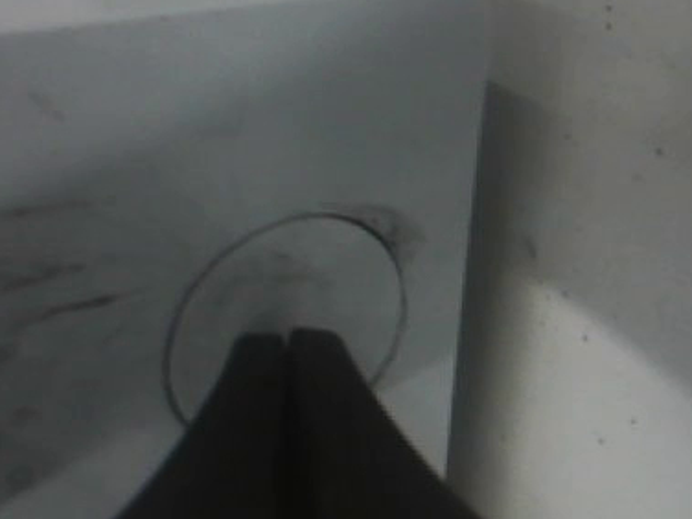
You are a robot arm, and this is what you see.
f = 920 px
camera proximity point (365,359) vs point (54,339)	point (54,339)
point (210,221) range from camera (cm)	10.9
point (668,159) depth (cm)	12.2
